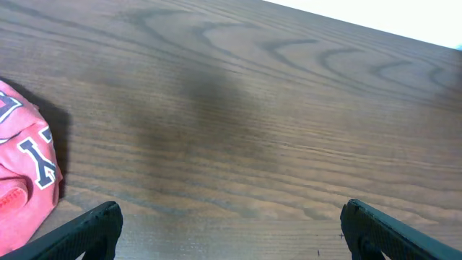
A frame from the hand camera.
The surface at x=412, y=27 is 1 in above the table.
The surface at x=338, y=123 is 0 in above the table.
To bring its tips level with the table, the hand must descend 7 in.
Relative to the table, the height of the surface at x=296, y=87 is 0 in.
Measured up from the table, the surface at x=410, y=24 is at 1 in.
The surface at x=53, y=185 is 1 in above the table.
